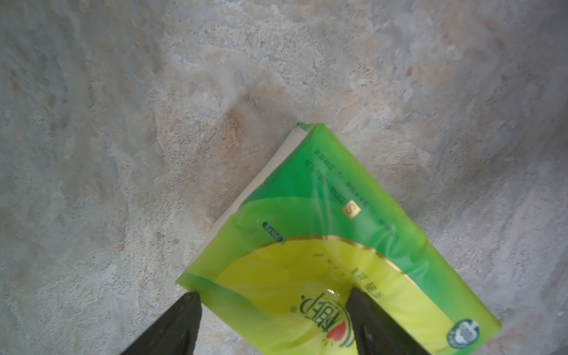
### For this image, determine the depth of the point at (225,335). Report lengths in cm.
17.5 centimetres

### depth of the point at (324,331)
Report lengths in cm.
9.3 centimetres

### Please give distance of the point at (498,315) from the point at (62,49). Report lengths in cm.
36.5 centimetres

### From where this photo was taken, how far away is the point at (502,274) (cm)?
15.3 centimetres

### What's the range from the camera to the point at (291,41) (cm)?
12.0 centimetres

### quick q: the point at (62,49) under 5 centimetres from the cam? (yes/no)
no

